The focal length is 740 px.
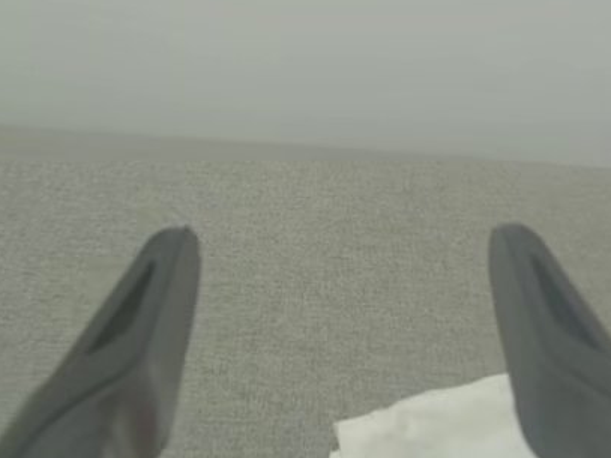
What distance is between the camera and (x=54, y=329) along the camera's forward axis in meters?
0.285

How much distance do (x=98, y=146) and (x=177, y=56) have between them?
0.173m

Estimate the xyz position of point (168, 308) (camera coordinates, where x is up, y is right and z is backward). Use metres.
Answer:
(-0.010, -0.016, -0.091)

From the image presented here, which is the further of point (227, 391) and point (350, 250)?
point (350, 250)

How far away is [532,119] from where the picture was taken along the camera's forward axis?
0.587m

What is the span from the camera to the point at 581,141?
597 mm

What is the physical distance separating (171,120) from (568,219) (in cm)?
33.8

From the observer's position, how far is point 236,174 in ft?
1.300

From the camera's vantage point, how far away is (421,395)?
10.39 inches

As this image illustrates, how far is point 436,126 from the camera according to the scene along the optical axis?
23.35 inches

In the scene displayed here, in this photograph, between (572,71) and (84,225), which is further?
(572,71)

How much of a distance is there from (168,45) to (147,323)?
50.5 centimetres

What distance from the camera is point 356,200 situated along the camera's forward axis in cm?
37.9

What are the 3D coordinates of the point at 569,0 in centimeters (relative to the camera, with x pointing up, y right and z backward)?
(17.2, 19.7, -53.1)

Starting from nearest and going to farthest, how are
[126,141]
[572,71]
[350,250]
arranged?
1. [350,250]
2. [126,141]
3. [572,71]

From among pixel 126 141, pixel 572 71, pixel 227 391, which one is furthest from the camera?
pixel 572 71

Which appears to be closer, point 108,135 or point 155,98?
point 108,135

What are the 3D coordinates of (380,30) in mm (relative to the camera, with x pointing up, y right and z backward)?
(150, 56, -549)

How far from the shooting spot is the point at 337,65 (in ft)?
1.856

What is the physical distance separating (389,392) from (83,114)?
0.416m

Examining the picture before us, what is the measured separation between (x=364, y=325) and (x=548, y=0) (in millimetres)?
354

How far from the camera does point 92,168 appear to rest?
393 mm

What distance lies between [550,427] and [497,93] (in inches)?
20.78
